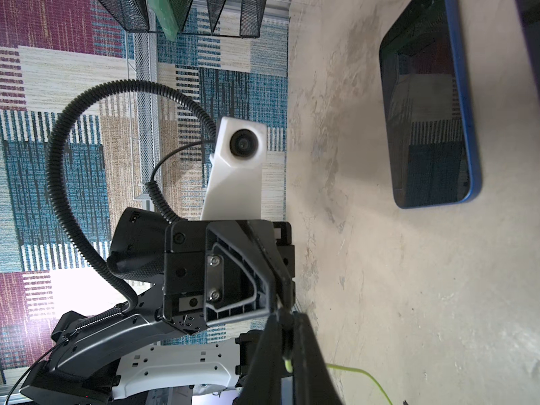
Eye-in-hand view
What's the straight distance from the spot at column 201, row 178 over to the blue-edged black phone at column 426, row 115? Don't guess: give "NOT_FOUND" if it isn't shown.
Approximately 63.7 cm
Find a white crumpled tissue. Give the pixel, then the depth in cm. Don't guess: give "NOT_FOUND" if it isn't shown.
NOT_FOUND
